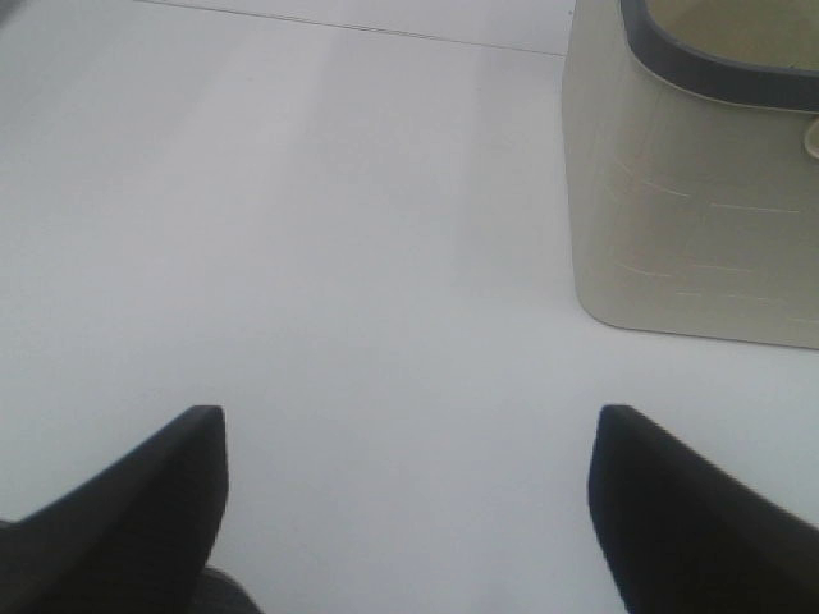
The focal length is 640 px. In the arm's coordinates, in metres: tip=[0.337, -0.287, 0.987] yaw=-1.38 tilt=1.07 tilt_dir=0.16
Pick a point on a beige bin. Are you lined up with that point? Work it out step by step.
Beige bin: pixel (698, 192)
Going straight down, the gripper lands: below the picture
Offset right in the picture ≈ 0.149 m
Offset up in the picture ≈ 0.180 m
Picture right, in the arm's axes = (cos(yaw), sin(yaw)) = (cos(-1.38), sin(-1.38)) = (0.190, -0.982)
Picture up, in the arm's axes = (-sin(yaw), cos(yaw)) = (0.982, 0.190)
Move = offset right * picture right + offset up * picture up = 0.149 * (0.190, -0.982) + 0.180 * (0.982, 0.190) = (0.205, -0.112) m
Goal = tip + move = (0.337, -0.287) + (0.205, -0.112) = (0.542, -0.399) m
Length of the move = sqrt(0.205^2 + (-0.112)^2) = 0.234 m
Lined up (within 0.02 m)? 0.234 >= 0.02, so no
